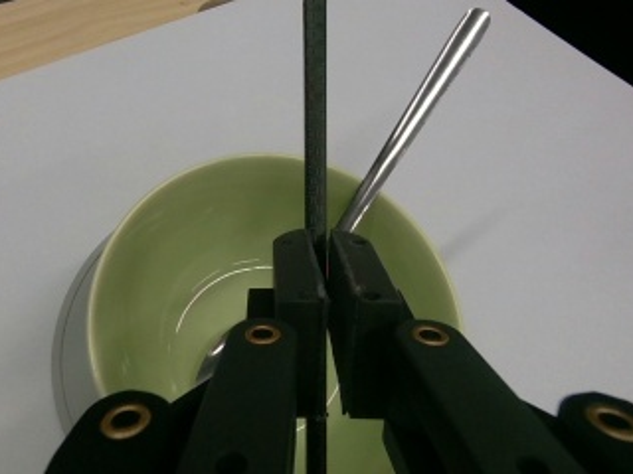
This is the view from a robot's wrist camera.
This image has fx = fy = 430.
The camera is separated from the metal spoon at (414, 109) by 6.5 inches.
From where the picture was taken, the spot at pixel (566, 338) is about 9.7 inches away.
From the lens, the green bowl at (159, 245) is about 6.2 inches away.
